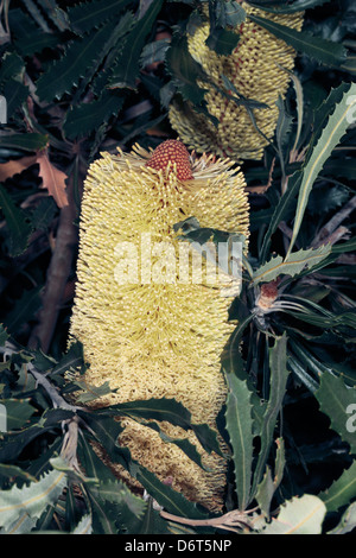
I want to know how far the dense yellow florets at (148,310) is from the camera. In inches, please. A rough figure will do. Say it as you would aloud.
Eighteen inches
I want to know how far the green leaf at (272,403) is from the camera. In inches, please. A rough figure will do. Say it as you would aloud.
Eighteen inches
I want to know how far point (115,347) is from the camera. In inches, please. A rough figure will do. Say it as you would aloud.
Eighteen inches
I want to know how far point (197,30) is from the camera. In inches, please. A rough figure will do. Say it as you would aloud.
Twenty-one inches
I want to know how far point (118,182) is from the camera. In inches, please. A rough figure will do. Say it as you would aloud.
Eighteen inches
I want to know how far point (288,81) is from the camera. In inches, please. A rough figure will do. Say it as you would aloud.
Twenty-two inches
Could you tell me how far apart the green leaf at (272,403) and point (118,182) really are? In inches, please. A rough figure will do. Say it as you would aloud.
Five inches
